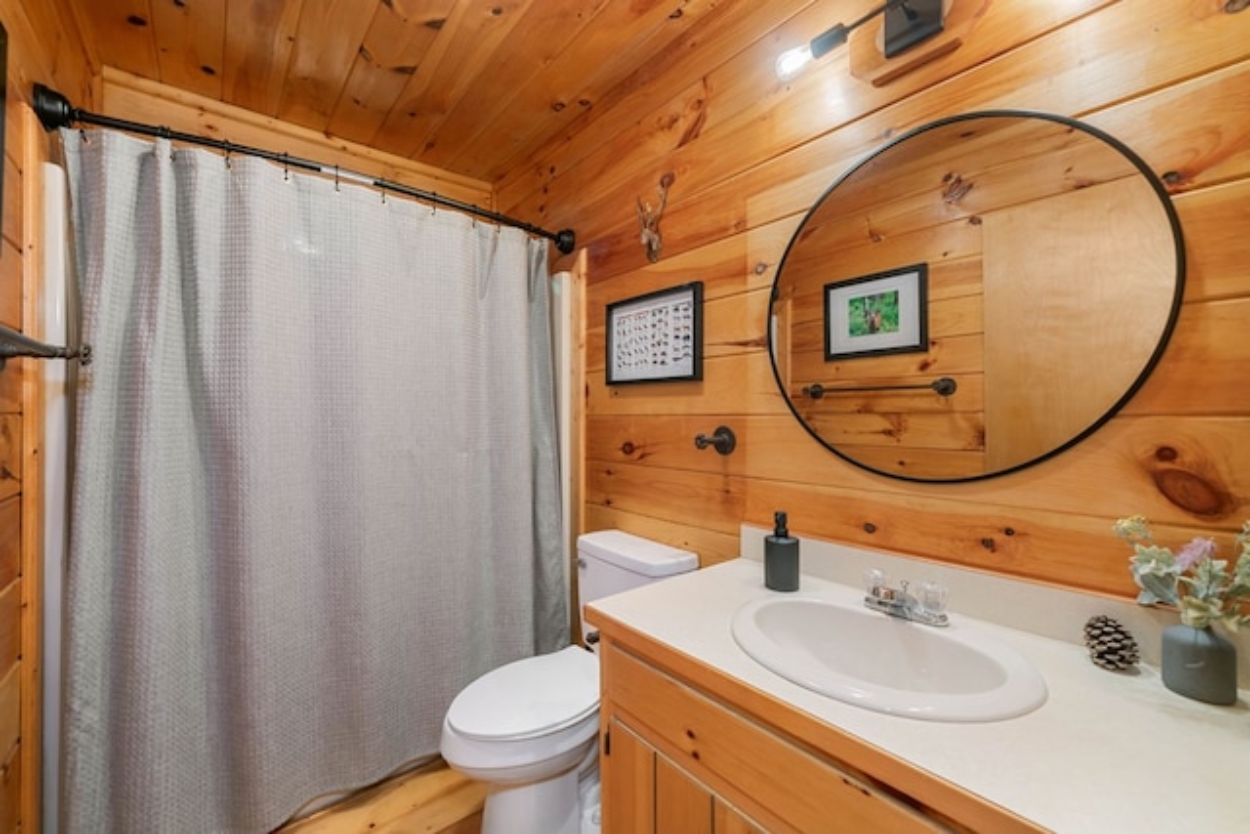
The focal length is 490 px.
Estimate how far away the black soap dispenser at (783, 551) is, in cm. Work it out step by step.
Endpoints: (781, 510), (781, 592)
Actual span ≈ 18.1 cm
Apparent span = 592 − 510 = 82 px
Depth = focal length × actual span / apparent span = 490 × 18.1 / 82 = 108.2 cm
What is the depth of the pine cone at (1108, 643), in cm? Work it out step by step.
Endpoints: (1111, 617), (1111, 671)
Actual span ≈ 8.2 cm
Apparent span = 671 − 617 = 54 px
Depth = focal length × actual span / apparent span = 490 × 8.2 / 54 = 74.4 cm
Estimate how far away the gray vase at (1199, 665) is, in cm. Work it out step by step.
Endpoints: (1199, 627), (1199, 701)
Actual span ≈ 9.9 cm
Apparent span = 701 − 627 = 74 px
Depth = focal length × actual span / apparent span = 490 × 9.9 / 74 = 65.6 cm
